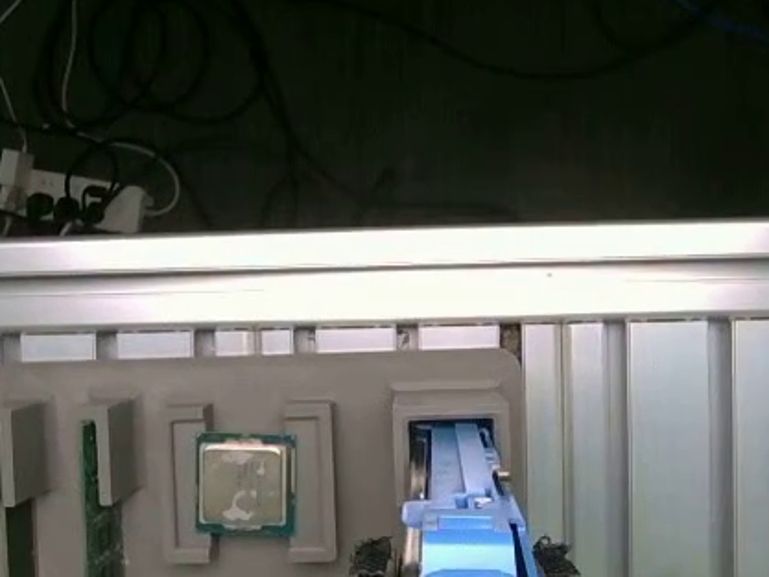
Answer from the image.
Estimate the processor chip's real width, not how big it looks in the image. Answer in cm.
Answer: 3.5
